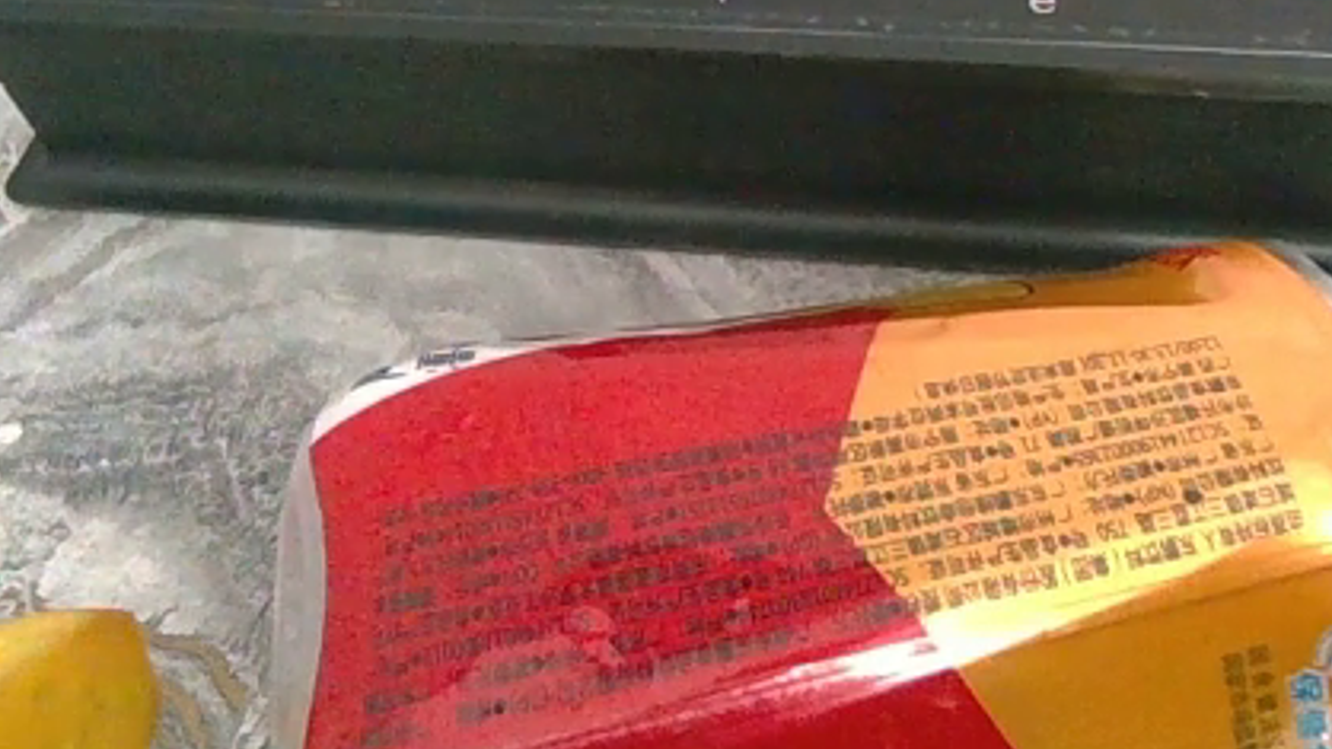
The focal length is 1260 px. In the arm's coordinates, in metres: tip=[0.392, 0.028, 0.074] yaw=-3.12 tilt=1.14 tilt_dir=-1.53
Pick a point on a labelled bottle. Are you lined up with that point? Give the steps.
Labelled bottle: at (881, 603)
Spot straight below the gripper: (769, 676)
Offset right in the picture: about 0.009 m
Offset up in the picture: about 0.005 m
Picture right, in the arm's axes = (cos(yaw), sin(yaw)) = (cos(-3.12), sin(-3.12)) = (-1.000, -0.022)
Picture up, in the arm's axes = (-sin(yaw), cos(yaw)) = (0.022, -1.000)
Move = offset right * picture right + offset up * picture up = 0.009 * (-1.000, -0.022) + 0.005 * (0.022, -1.000) = (-0.009, -0.005) m
Target = tip + move = (0.392, 0.028) + (-0.009, -0.005) = (0.383, 0.023) m
Length of the move = sqrt((-0.009)^2 + (-0.005)^2) = 0.010 m
Lined up (within 0.02 m)? 0.010 < 0.02, so yes
